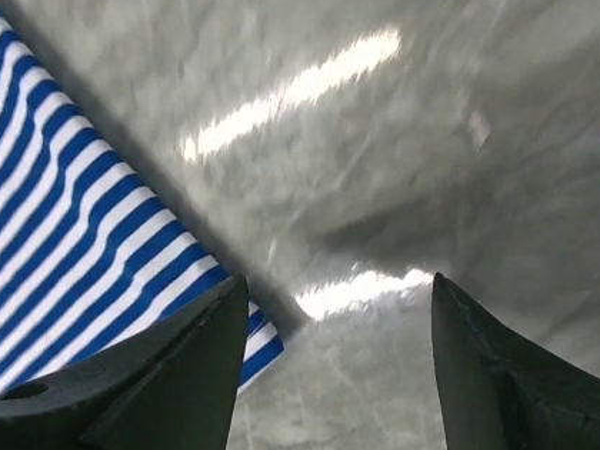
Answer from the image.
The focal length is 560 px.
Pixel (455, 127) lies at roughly 13.6 cm from the camera.
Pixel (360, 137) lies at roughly 14.7 cm from the camera.
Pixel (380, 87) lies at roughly 14.1 cm from the camera.
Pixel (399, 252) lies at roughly 15.3 cm from the camera.
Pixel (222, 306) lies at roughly 12.5 cm from the camera.
